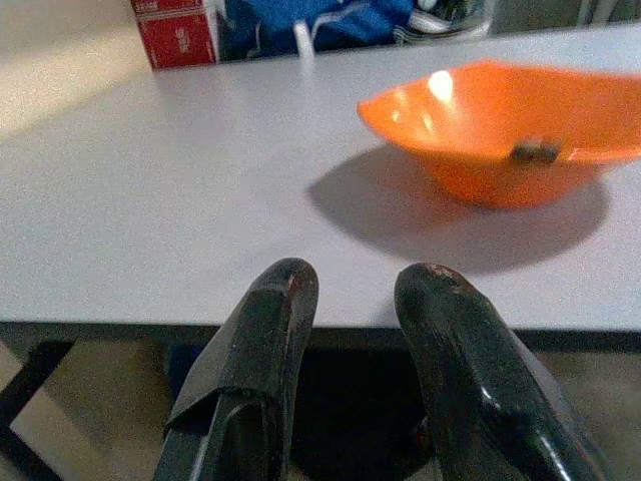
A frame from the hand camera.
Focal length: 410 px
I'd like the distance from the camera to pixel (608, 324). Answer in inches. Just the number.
7.2
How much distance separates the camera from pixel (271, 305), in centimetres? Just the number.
7.3
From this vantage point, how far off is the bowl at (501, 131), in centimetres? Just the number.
33.1
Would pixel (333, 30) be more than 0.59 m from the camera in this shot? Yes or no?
Yes
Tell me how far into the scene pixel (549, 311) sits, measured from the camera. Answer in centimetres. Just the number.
19.4
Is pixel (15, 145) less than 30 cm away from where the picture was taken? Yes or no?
No
